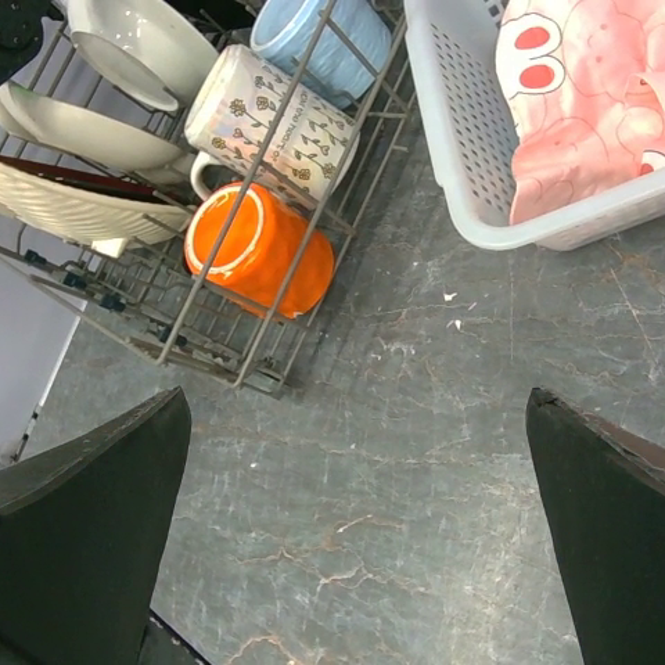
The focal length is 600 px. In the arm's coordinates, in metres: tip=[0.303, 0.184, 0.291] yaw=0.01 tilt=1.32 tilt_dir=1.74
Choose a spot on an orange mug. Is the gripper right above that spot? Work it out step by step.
Orange mug: at (261, 243)
Where the gripper would land: (600, 506)
Error right in the picture ≈ -0.178 m
Error up in the picture ≈ 0.180 m
Picture right, in the arm's axes = (cos(yaw), sin(yaw)) = (cos(0.01), sin(0.01)) = (1.000, 0.010)
Picture up, in the arm's axes = (-sin(yaw), cos(yaw)) = (-0.010, 1.000)
Move = error right × picture right + error up × picture up = -0.178 × (1.000, 0.010) + 0.180 × (-0.010, 1.000) = (-0.180, 0.178) m
Goal = tip + move = (0.303, 0.184) + (-0.180, 0.178) = (0.123, 0.362) m
Length of the move = √((-0.180)² + 0.178²) = 0.253 m
Lined up (within 0.02 m)? 0.253 ≥ 0.02, so no
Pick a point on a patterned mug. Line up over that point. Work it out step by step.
Patterned mug: at (237, 104)
Where the gripper would land: (600, 506)
Error right in the picture ≈ -0.181 m
Error up in the picture ≈ 0.281 m
Picture right, in the arm's axes = (cos(yaw), sin(yaw)) = (cos(0.01), sin(0.01)) = (1.000, 0.010)
Picture up, in the arm's axes = (-sin(yaw), cos(yaw)) = (-0.010, 1.000)
Move = error right × picture right + error up × picture up = -0.181 × (1.000, 0.010) + 0.281 × (-0.010, 1.000) = (-0.184, 0.279) m
Goal = tip + move = (0.303, 0.184) + (-0.184, 0.279) = (0.119, 0.463) m
Length of the move = √((-0.184)² + 0.279²) = 0.334 m
Lined up already (within 0.02 m)? 0.334 ≥ 0.02, so no
